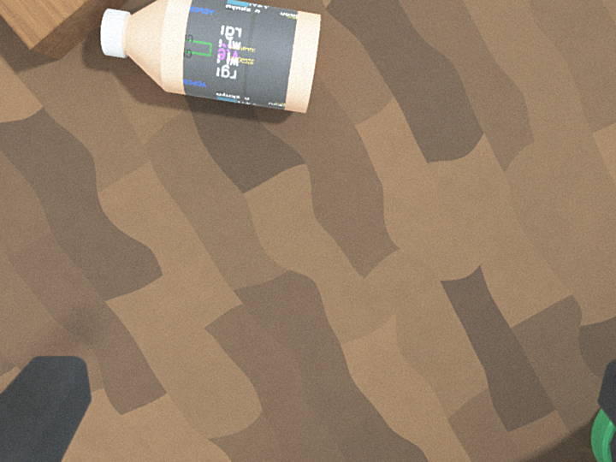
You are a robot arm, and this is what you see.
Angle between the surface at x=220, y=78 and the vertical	51°
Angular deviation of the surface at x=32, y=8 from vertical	90°
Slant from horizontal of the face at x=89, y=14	90°
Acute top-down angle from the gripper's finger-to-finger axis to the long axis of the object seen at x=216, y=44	8°
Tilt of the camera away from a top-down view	10°
